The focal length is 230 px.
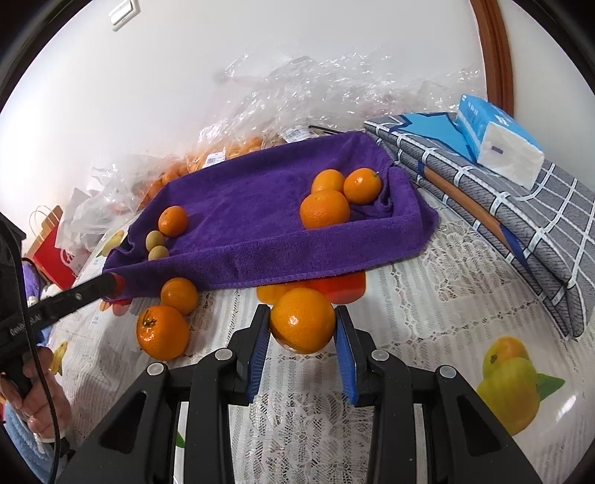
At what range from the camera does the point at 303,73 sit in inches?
13.19

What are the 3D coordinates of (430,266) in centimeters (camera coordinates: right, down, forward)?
(9.4, 1.0, 15.0)

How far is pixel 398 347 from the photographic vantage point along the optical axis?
11.7 cm

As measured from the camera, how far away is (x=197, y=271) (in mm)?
170

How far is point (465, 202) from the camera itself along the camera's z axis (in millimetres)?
156

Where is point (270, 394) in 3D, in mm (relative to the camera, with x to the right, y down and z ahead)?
(-18, 83, 116)

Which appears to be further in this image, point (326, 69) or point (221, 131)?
point (221, 131)

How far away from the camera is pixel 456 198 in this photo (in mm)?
167

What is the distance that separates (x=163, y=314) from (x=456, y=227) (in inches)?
9.69

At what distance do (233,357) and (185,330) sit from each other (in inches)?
3.70

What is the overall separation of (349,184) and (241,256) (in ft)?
0.369

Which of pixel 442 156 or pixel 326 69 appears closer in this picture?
pixel 442 156

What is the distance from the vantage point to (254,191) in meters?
0.284

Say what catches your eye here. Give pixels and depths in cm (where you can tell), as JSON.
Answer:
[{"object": "folded checked cloth", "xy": [521, 209]}, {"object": "orange", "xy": [302, 321], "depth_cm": 9.7}, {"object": "tissue pack", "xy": [498, 142]}, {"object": "red paper bag", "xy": [52, 246]}, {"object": "lace tablecloth", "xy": [428, 298]}]

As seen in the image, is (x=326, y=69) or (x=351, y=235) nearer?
(x=351, y=235)

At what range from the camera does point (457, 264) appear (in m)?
0.144

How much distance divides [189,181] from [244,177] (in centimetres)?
9.7

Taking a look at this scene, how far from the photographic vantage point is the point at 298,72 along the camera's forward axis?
0.336 metres
